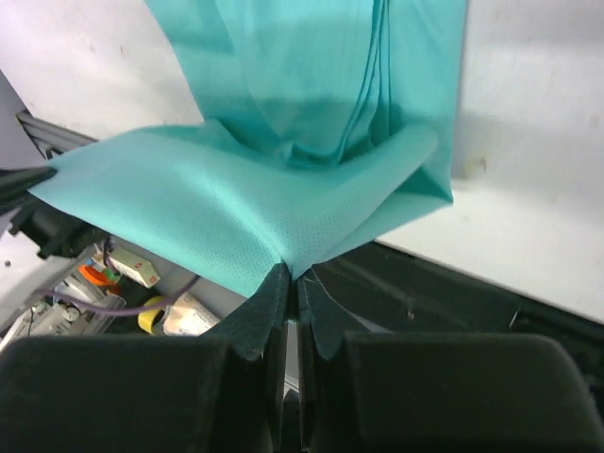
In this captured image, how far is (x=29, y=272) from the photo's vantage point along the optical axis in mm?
441

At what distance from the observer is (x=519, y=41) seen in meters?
0.18

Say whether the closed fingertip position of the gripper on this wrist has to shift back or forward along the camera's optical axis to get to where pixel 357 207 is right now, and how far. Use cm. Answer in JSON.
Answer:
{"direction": "forward", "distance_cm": 1.9}

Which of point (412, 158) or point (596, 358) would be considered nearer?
point (412, 158)

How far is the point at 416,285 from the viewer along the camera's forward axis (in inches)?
13.73

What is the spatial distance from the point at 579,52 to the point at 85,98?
508mm

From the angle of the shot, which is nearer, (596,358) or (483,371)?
(483,371)

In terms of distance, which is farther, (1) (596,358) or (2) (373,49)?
(1) (596,358)

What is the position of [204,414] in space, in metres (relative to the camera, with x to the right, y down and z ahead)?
(-0.009, 0.017, 0.033)

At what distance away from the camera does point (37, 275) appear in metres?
0.45

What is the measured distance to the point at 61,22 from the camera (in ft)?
1.26

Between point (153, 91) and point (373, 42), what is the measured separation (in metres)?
0.25

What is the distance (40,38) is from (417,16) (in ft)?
1.47

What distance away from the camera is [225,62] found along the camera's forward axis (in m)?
0.30

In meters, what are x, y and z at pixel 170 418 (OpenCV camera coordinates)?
(-0.010, 0.015, 0.029)

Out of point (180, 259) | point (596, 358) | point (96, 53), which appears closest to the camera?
point (180, 259)

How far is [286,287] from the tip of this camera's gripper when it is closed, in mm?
30

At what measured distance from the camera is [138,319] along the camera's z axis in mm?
857

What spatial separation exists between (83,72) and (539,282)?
50.5cm

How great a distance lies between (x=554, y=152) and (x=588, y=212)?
0.147ft

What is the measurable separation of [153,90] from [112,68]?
5.9 cm

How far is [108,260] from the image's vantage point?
80.8 centimetres

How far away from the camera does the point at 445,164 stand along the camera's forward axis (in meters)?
0.24

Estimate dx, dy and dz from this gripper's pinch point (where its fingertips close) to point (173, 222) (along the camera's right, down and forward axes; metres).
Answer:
(-0.062, -0.020, 0.041)

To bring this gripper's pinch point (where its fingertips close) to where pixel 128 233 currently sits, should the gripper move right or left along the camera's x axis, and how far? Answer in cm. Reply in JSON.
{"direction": "left", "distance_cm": 9.0}

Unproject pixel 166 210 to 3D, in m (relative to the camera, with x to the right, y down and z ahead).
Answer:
(-0.071, -0.008, 0.199)

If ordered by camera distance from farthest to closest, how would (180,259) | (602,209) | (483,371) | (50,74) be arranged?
(50,74) > (602,209) > (180,259) > (483,371)
